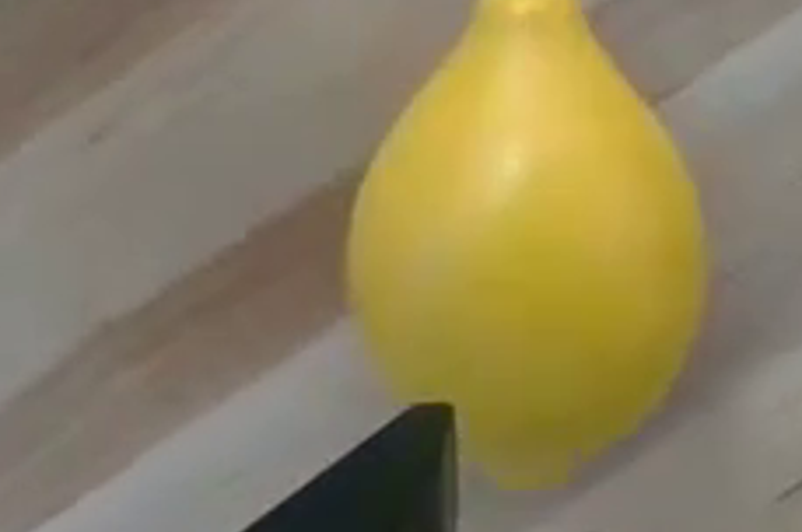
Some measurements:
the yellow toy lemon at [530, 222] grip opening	1.8in
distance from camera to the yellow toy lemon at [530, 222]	5.4in
